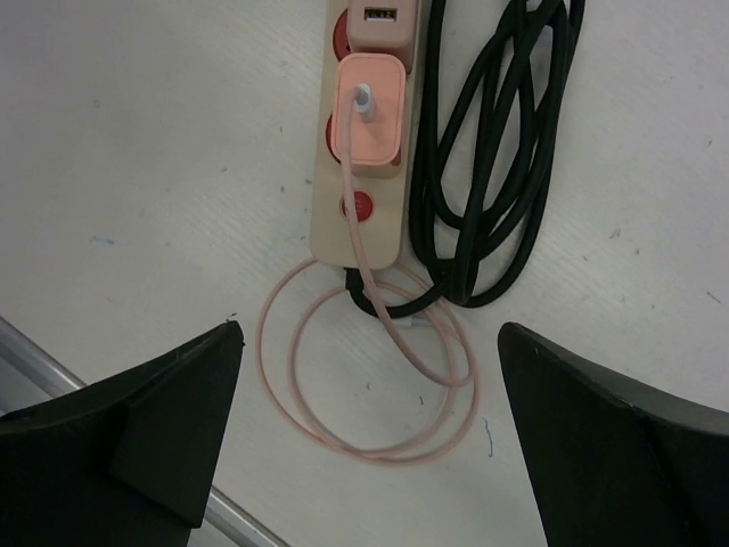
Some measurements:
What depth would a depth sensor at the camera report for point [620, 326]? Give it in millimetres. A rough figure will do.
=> 246 millimetres
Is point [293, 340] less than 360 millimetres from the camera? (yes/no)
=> yes
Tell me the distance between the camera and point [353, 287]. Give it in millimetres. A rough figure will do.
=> 241 millimetres
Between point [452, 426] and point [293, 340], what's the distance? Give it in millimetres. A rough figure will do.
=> 107 millimetres
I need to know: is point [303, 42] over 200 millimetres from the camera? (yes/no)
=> yes
